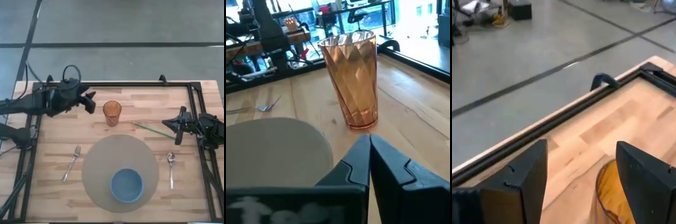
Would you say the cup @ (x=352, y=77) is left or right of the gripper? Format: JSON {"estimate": "left"}
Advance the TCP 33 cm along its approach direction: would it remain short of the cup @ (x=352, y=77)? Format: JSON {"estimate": false}
